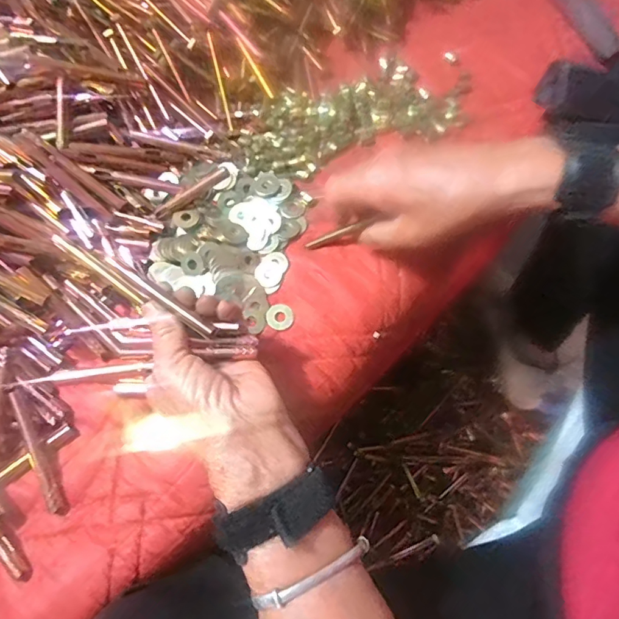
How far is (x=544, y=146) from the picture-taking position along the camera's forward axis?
30.5 centimetres

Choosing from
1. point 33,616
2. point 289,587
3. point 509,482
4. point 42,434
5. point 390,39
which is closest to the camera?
point 289,587

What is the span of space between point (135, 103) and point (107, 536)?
1.189 feet

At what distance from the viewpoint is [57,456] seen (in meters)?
0.352

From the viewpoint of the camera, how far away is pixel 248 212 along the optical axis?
1.386ft

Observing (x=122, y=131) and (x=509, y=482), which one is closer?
(x=122, y=131)

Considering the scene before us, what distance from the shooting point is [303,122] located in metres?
0.456

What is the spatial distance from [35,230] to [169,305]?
153mm

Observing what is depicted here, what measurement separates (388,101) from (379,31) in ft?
0.301

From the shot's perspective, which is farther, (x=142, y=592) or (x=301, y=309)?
(x=301, y=309)

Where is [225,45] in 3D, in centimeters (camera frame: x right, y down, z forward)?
(-8.0, -25.2, 46.5)

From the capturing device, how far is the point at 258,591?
0.256 metres

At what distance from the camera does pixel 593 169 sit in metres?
0.288

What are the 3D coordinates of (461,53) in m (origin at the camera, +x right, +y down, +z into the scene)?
(0.153, -0.259, 0.491)

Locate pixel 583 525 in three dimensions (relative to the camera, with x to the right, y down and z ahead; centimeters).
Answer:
(18.8, 14.9, 33.5)

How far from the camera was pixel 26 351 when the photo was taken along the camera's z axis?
37.3 centimetres

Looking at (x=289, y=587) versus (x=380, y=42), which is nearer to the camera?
(x=289, y=587)

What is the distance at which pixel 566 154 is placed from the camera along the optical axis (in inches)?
11.70

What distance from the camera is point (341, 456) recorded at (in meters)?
0.745

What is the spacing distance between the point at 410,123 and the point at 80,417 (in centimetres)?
37.9

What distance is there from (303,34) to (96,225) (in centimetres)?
28.8

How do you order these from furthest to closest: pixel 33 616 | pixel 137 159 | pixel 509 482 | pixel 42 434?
pixel 509 482 → pixel 137 159 → pixel 42 434 → pixel 33 616

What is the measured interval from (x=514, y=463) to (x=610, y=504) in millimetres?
412
